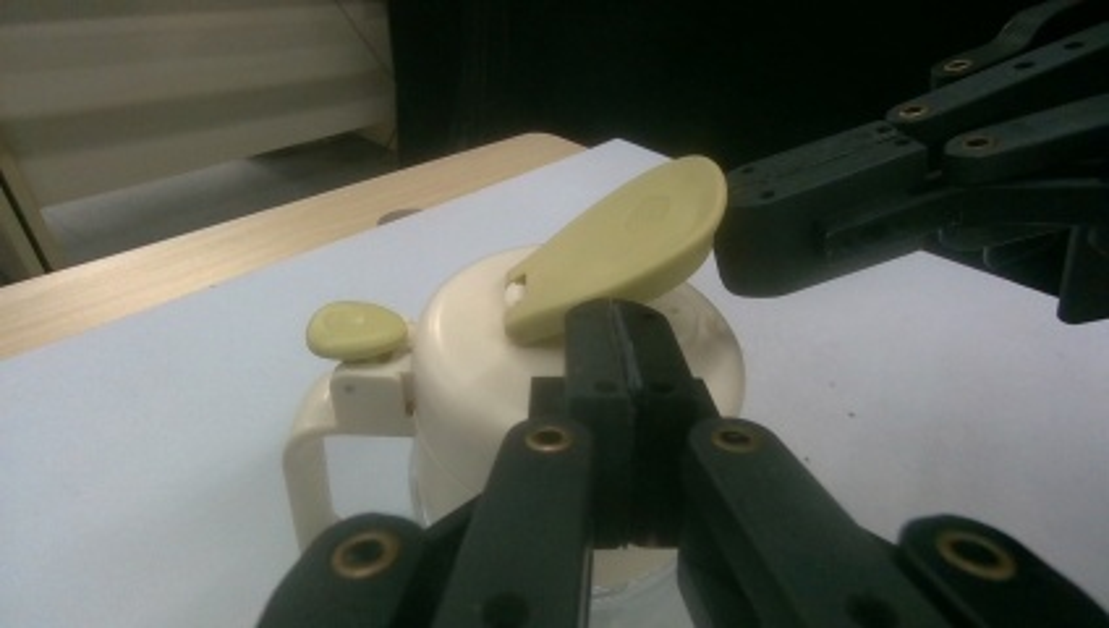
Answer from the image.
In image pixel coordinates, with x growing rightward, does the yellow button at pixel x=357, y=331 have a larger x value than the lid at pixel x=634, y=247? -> No.
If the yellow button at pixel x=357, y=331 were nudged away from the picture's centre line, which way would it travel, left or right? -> Left.
